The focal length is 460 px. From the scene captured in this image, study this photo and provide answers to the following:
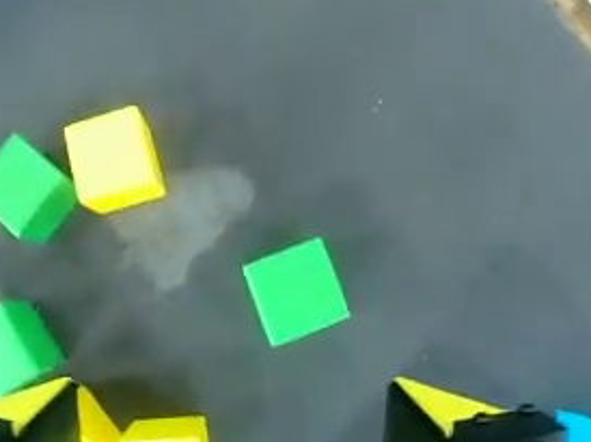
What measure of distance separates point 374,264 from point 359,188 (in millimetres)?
32

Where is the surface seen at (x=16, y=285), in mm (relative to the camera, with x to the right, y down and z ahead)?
(-118, 28, 167)

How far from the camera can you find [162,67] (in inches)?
7.43

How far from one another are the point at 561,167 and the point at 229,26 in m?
0.176

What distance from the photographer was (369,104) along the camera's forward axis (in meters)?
0.196

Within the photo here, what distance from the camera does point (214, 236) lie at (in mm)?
180

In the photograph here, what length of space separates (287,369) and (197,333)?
0.039m

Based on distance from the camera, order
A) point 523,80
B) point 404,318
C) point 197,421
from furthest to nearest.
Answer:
point 523,80
point 404,318
point 197,421

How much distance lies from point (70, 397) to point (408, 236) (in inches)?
5.59

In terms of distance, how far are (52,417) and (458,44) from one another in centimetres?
22.6

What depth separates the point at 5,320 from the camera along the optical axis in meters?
0.138

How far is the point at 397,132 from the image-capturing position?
0.195 metres

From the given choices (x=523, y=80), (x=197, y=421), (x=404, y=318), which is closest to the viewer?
(x=197, y=421)

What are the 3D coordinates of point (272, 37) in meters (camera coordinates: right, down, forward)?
(-0.009, -0.084, 0.196)

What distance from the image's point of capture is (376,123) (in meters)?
0.194

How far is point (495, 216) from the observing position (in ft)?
0.636

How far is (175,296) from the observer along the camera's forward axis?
0.175 metres

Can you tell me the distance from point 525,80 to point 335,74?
0.102 m

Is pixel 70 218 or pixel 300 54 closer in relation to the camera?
pixel 70 218

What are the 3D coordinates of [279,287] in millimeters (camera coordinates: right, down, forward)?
(-5, 22, 150)

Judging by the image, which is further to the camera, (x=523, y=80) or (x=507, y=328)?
(x=523, y=80)

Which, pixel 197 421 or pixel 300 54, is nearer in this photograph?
pixel 197 421

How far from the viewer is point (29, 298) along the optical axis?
16.7 centimetres
